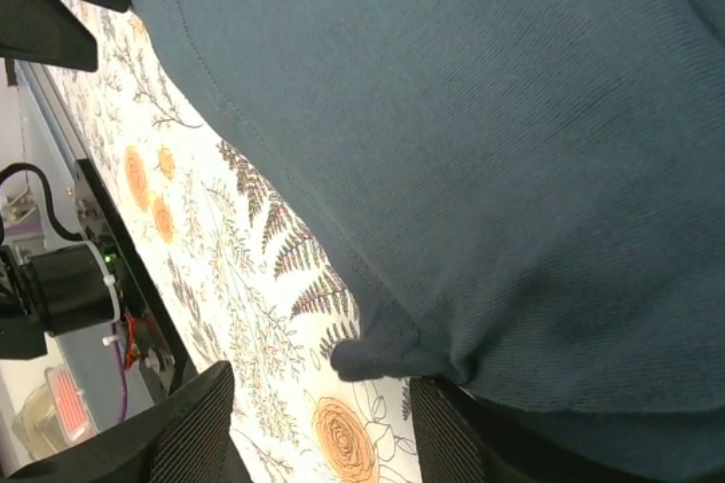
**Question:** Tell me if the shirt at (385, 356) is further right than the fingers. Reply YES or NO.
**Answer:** YES

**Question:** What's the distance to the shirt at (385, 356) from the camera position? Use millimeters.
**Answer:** 134

